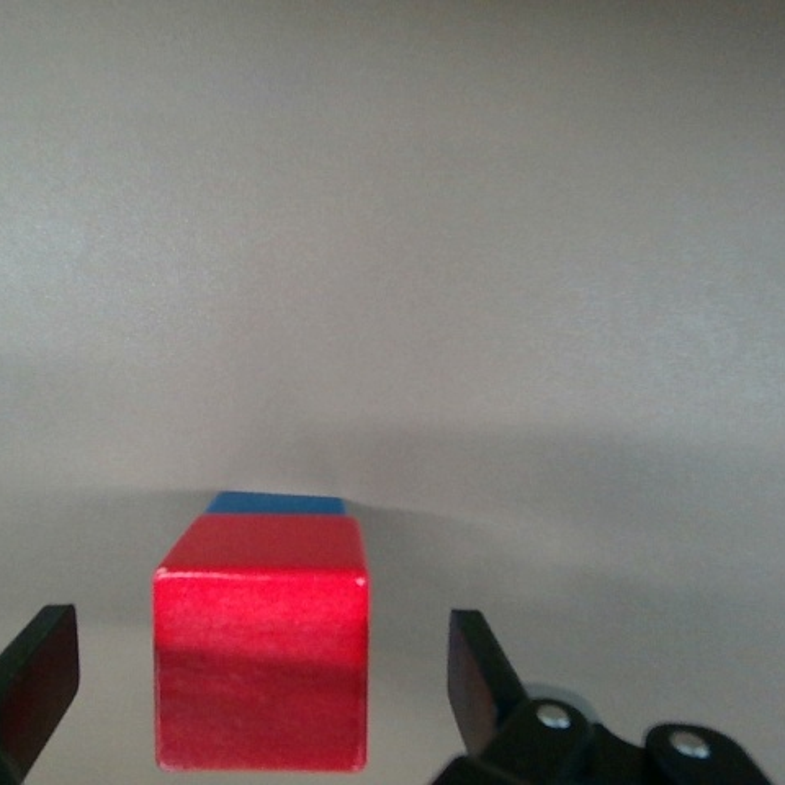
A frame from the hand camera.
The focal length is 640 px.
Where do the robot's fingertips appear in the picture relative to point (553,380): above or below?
Below
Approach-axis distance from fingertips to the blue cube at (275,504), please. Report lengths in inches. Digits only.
2.6
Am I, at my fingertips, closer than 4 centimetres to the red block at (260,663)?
Yes
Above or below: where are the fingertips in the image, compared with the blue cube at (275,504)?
Below
